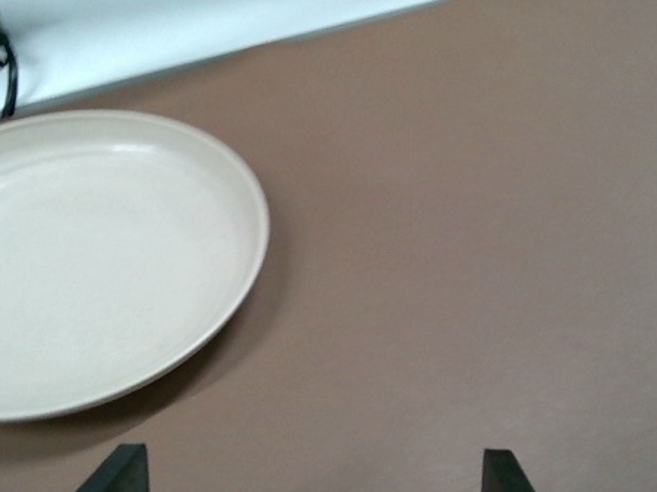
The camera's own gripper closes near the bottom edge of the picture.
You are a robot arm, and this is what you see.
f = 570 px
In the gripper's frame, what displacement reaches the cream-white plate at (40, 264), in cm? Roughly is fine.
You'd move 15 centimeters to the left, 5 centimeters up and 13 centimeters forward.

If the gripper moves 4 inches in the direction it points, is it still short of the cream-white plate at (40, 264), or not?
Yes.

